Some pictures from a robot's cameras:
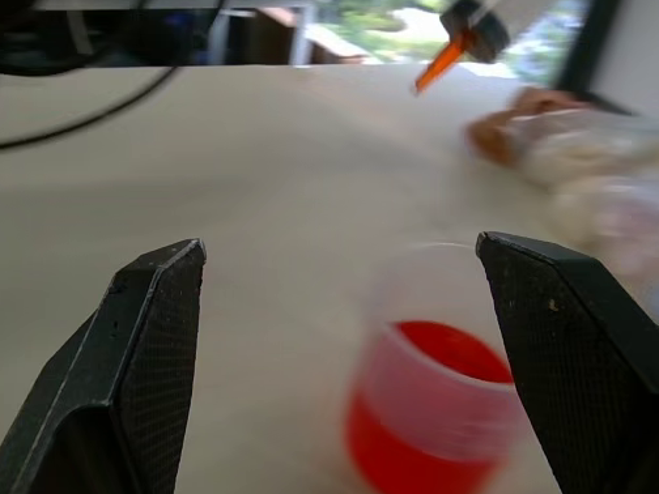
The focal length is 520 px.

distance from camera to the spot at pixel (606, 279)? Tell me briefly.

About 7.7 cm from the camera.

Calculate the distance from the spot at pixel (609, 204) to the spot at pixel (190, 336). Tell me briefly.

Approximately 44.1 cm.

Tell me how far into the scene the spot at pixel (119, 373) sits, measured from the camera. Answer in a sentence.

I'd say 6.0 cm.

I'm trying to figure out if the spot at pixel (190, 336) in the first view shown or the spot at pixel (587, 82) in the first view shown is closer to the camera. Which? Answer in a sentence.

The spot at pixel (190, 336) in the first view shown is nearer.

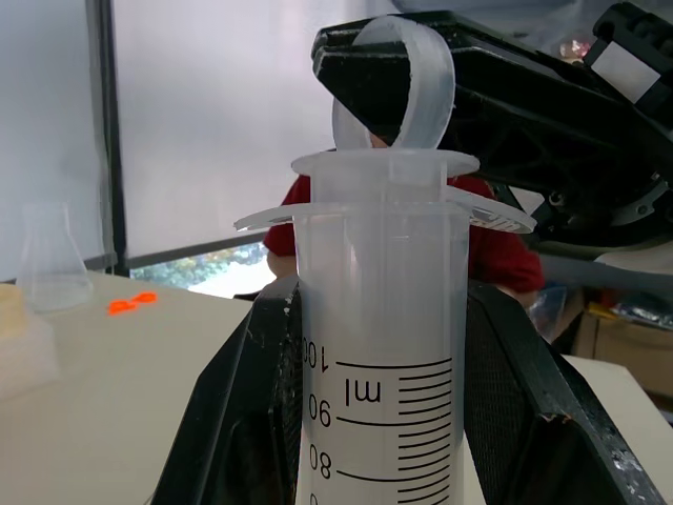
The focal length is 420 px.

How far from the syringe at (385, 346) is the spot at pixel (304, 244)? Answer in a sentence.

The distance is about 2.7 cm.

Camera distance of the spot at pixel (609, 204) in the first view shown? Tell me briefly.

Estimated at 44.4 cm.

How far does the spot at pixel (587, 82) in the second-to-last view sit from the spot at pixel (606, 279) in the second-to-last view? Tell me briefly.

Roughly 93.8 cm in a straight line.

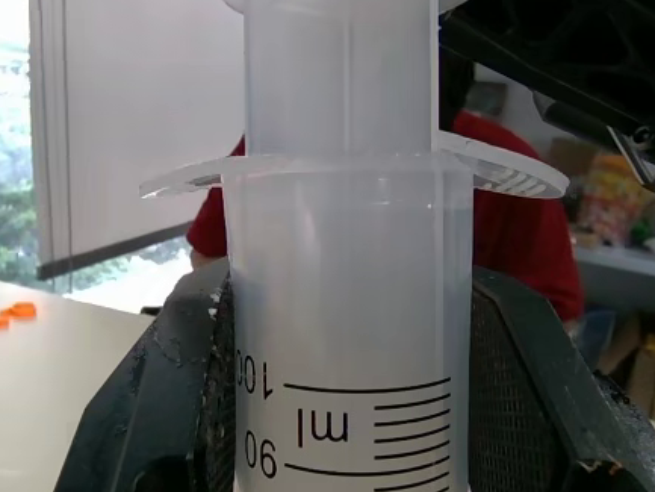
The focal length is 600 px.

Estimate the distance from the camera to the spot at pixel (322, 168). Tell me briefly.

7.6 cm, roughly.

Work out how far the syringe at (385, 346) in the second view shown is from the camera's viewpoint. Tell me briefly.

Approximately 7.7 cm.

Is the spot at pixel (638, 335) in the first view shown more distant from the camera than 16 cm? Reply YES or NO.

NO

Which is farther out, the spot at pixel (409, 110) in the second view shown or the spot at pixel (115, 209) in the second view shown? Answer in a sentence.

My answer is the spot at pixel (115, 209) in the second view shown.

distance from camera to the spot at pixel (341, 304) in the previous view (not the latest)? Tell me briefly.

Approximately 8.0 cm.

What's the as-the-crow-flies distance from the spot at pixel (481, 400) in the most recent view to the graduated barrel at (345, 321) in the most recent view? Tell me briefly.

Roughly 2.2 cm in a straight line.

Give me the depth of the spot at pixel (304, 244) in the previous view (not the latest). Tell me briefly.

About 8.7 cm from the camera.

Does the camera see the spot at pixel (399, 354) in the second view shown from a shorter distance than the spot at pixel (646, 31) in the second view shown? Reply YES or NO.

YES

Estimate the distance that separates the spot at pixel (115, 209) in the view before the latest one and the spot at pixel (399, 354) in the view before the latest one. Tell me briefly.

About 91.2 cm, straight-line.

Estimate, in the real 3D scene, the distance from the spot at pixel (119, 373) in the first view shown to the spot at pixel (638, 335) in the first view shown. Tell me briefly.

roughly 6.4 cm

